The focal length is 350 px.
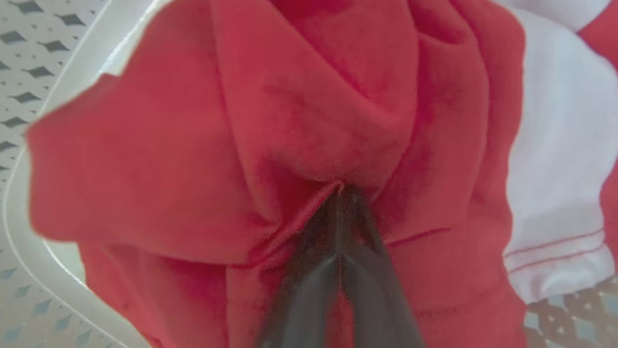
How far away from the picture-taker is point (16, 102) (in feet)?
0.485

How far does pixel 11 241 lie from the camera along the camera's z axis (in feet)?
0.584

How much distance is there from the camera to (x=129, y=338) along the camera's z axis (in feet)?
0.656

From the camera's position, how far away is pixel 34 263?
0.185 metres

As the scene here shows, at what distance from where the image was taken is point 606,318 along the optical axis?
0.115 m

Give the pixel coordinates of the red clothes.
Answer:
(321, 71)
